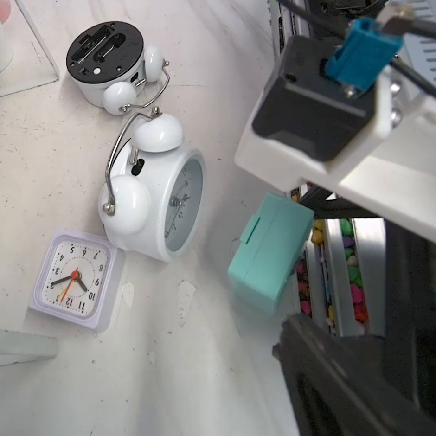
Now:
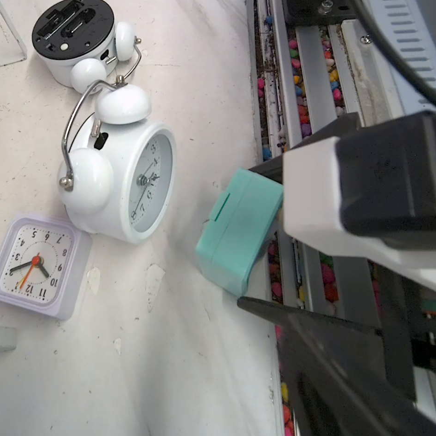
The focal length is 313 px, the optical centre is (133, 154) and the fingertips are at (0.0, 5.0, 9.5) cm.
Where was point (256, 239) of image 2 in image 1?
[286, 259]
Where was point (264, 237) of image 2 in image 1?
[294, 257]
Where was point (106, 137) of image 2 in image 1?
[143, 163]
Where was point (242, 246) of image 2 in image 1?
[272, 265]
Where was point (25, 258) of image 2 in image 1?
[65, 272]
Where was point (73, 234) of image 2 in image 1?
[109, 251]
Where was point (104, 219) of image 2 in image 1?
[140, 239]
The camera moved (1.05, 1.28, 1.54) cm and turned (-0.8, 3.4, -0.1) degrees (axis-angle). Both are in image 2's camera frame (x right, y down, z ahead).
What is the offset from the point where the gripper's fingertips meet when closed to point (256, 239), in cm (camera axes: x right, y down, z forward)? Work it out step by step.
In image 1: (286, 259)
Lens distortion: small, but non-square pixels can throw off triangulation
Depth by eye ≈ 17.8 cm
Right of the camera ≈ 7.0 cm
Down from the camera ≈ 4.5 cm
From the fingertips = (right, down, depth) − fingertips = (7.0, 4.5, 17.8) − (0.0, 5.0, 9.5) = (7.0, -0.5, 8.3) cm
Would the fingertips close on that exact spot? no
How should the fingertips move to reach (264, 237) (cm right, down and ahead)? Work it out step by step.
In image 1: (294, 257)
Lens distortion: small, but non-square pixels can throw off triangulation
Depth by eye ≈ 17.8 cm
Right of the camera ≈ 7.5 cm
Down from the camera ≈ 4.4 cm
From the fingertips = (right, down, depth) − fingertips = (7.5, 4.4, 17.8) − (0.0, 5.0, 9.5) = (7.5, -0.6, 8.3) cm
Would the fingertips close on that exact spot? no
